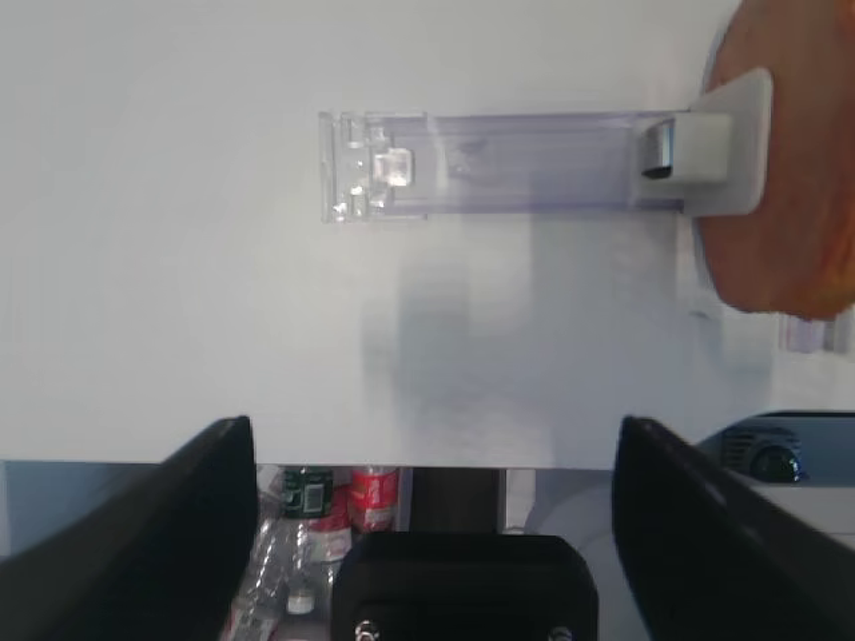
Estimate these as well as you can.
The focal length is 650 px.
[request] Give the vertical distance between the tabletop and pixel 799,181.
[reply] Approximately 7.7 centimeters
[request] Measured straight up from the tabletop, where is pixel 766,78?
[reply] Approximately 6.1 centimeters
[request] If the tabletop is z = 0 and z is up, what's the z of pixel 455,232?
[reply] Approximately 0.0 centimeters
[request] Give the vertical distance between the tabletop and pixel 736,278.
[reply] Approximately 4.8 centimeters
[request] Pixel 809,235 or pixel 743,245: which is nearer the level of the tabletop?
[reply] Pixel 743,245
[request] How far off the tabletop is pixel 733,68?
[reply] Approximately 3.9 centimeters
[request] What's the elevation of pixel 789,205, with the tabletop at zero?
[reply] Approximately 7.3 centimeters
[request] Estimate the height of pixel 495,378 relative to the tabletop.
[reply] Approximately 0.0 centimeters
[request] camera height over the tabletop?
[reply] Approximately 23.7 centimeters
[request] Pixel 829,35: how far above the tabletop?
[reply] Approximately 8.5 centimeters
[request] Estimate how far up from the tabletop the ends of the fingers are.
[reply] Approximately 12.0 centimeters
